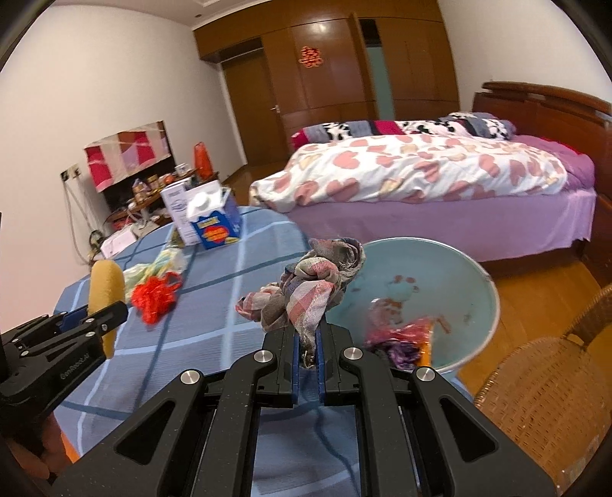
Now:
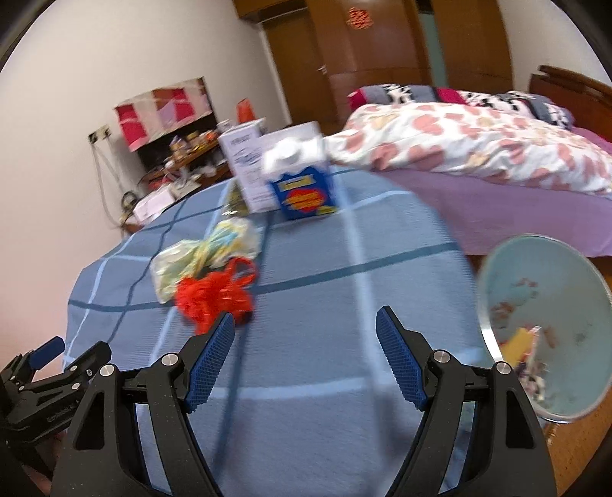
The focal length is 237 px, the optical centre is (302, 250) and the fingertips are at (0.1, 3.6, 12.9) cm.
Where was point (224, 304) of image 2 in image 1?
[157, 295]
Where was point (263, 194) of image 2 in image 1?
[191, 232]
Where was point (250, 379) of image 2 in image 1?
[169, 338]
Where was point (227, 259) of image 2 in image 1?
[164, 274]
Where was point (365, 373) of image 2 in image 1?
[225, 327]
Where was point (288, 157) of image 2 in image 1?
[200, 205]
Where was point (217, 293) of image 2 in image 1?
[154, 289]
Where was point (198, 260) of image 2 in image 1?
[147, 276]
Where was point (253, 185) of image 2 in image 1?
[184, 225]
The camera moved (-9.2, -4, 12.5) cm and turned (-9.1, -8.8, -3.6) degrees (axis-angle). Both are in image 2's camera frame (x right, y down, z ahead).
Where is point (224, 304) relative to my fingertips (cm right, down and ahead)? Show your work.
Same point in image 1: (157, 295)
Lens distortion: too large to triangulate
Estimated depth ≈ 18.5 cm
Right of the camera ≈ -6.5 cm
Down from the camera ≈ 4.5 cm
Offset = (right, down, depth) − fingertips = (-6.5, 4.5, 18.5) − (0.1, 3.6, 12.9) = (-6.6, 0.9, 5.6) cm
Would the fingertips close on that exact spot? no
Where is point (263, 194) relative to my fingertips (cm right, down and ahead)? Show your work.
Same point in image 1: (191, 232)
Lens distortion: too large to triangulate
Estimated depth ≈ 32.6 cm
Right of the camera ≈ -5.5 cm
Down from the camera ≈ -7.9 cm
Offset = (right, down, depth) − fingertips = (-5.5, -7.9, 32.6) − (0.1, 3.6, 12.9) = (-5.6, -11.5, 19.7) cm
Would the fingertips close on that exact spot? no
